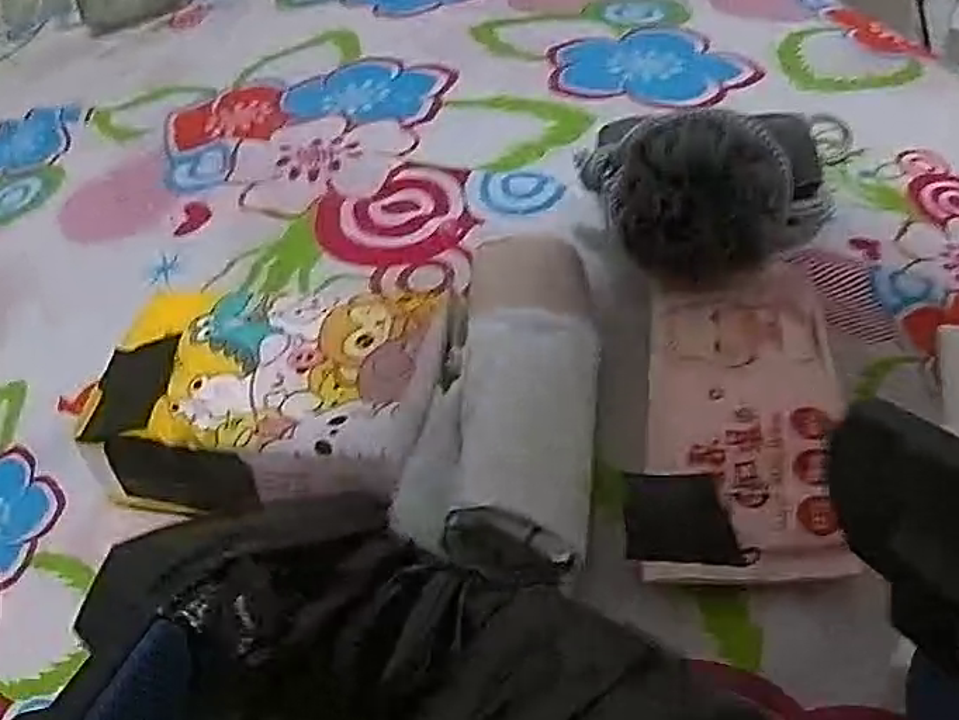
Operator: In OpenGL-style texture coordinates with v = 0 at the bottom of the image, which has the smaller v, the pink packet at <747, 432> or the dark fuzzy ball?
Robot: The pink packet
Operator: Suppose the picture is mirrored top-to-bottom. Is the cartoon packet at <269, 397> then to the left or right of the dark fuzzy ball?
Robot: Left
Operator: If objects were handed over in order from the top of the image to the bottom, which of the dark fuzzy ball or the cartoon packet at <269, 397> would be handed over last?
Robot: The cartoon packet
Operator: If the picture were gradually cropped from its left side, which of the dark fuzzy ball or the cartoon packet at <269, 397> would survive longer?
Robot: The dark fuzzy ball
